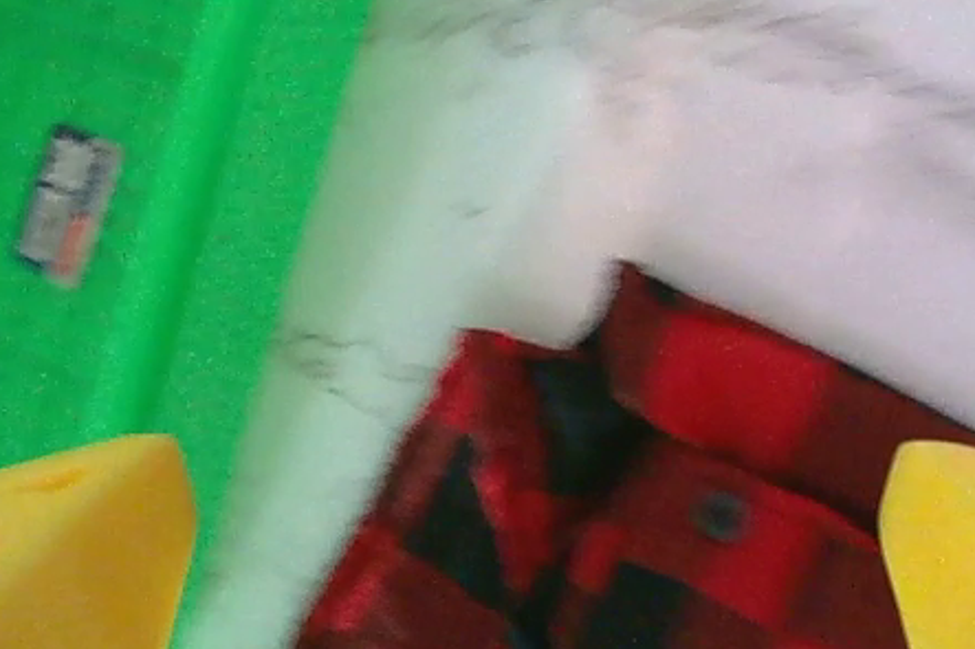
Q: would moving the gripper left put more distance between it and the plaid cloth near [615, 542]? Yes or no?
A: Yes.
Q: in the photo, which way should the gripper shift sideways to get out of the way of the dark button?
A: left
